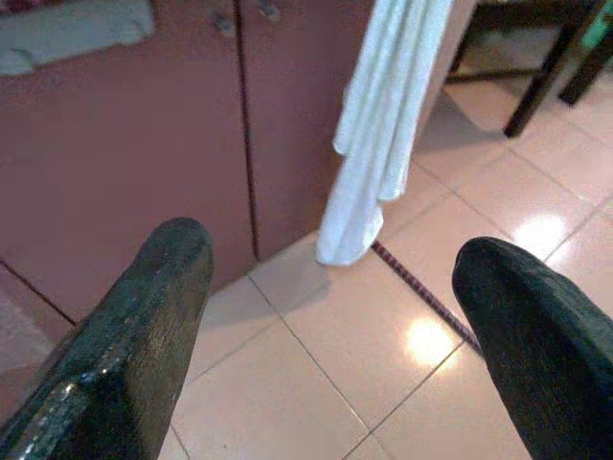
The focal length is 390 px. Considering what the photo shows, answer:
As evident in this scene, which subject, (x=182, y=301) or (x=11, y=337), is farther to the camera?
(x=11, y=337)

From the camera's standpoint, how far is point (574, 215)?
3.324 ft

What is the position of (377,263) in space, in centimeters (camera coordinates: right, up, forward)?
(16.3, -8.0, 92.0)

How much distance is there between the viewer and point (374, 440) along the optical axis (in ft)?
2.40

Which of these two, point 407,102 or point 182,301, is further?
point 407,102

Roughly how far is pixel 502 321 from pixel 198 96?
1.527ft

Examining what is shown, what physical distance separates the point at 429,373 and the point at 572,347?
2.681 feet

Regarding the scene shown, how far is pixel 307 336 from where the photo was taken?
83.4 centimetres

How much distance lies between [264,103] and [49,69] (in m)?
0.26

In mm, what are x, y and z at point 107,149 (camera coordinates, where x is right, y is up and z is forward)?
(-234, 92, 446)

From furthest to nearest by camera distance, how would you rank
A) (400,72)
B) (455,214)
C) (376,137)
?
1. (455,214)
2. (376,137)
3. (400,72)

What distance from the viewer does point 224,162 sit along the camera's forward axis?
0.58 meters

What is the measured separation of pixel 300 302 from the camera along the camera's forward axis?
87.1 cm

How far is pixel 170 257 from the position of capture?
0.262ft

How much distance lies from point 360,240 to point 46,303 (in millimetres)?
578

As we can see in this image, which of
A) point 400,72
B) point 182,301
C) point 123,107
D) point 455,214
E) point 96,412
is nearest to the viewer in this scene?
point 96,412

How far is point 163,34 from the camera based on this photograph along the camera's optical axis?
390 mm

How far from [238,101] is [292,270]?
0.48 metres

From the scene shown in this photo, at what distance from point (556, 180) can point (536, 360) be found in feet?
3.98

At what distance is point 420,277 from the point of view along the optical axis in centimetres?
90.8

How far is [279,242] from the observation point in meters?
0.91

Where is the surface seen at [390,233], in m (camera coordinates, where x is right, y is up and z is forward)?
(0.203, -0.010, 0.968)
